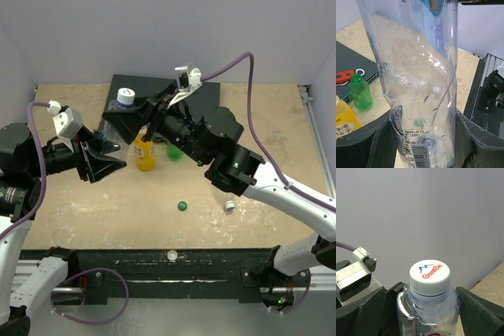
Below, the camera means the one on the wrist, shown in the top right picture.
The orange-yellow plastic bottle seen at column 340, row 117: still ahead of the fingertips after they advance 0.2 meters in the direction they face? No
Does the end effector need a leftward or rightward shift to align with the orange-yellow plastic bottle seen at column 340, row 117? Left
Gripper needs to go left or right to reach the small green plastic bottle seen at column 359, row 92? Left
From the wrist camera view, is the blue label seen at column 439, row 33 on the gripper's left side? No
